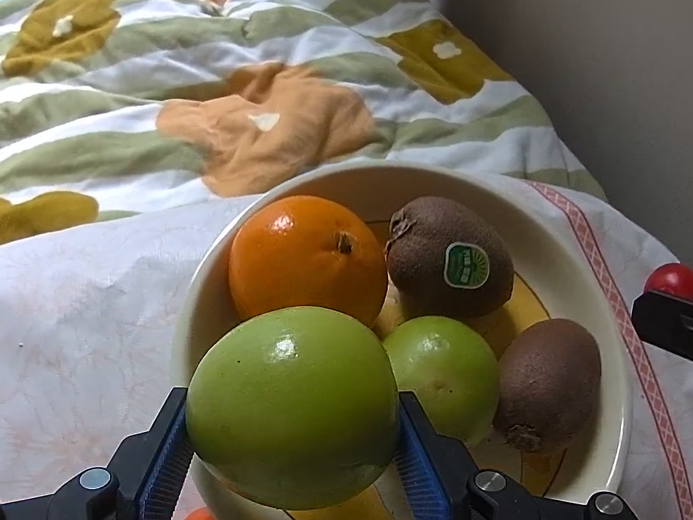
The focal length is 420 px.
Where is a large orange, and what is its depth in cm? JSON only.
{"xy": [302, 250], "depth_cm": 14.0}
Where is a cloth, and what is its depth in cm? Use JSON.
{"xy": [30, 352], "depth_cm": 17.0}
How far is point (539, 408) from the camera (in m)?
0.136
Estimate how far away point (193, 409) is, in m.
0.094
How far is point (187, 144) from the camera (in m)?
0.480
